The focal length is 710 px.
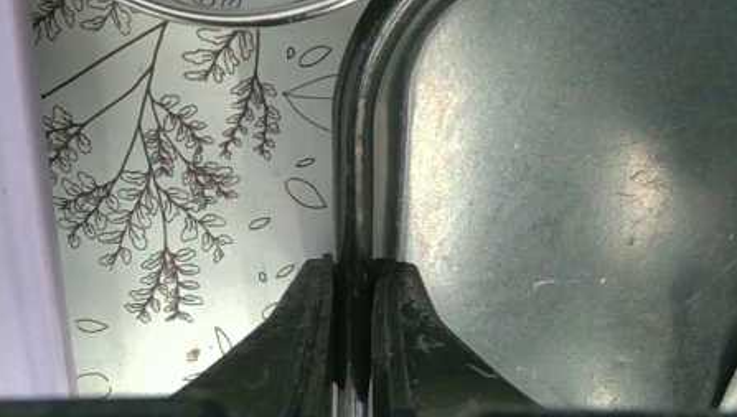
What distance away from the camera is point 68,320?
150mm

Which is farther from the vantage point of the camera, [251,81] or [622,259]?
[622,259]

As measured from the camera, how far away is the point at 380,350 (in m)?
0.093

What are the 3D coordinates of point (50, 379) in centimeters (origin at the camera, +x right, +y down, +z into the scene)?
(-6.8, 3.7, 15.2)

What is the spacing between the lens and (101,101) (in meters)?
0.133

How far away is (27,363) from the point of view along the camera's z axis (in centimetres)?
14.9

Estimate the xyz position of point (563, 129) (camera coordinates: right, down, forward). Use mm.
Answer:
(41, -17, 148)

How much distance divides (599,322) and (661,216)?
29 mm

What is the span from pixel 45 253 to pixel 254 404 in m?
0.086

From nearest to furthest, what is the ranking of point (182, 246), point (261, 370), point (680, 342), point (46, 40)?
1. point (261, 370)
2. point (46, 40)
3. point (182, 246)
4. point (680, 342)

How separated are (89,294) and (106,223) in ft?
0.055

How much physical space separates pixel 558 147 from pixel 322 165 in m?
0.050

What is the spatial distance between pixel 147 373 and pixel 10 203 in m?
0.048

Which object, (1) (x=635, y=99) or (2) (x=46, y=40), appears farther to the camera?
(1) (x=635, y=99)

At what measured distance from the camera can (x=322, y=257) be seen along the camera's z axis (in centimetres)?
14.1

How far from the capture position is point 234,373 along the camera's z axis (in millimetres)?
85

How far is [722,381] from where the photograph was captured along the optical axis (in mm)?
184

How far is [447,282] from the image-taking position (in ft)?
0.522

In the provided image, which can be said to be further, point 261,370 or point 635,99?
point 635,99

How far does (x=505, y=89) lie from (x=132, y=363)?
99mm

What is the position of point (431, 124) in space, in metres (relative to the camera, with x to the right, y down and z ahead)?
(0.013, -0.017, 0.144)

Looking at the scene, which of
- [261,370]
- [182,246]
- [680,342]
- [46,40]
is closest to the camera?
[261,370]

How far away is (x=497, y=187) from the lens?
152 mm
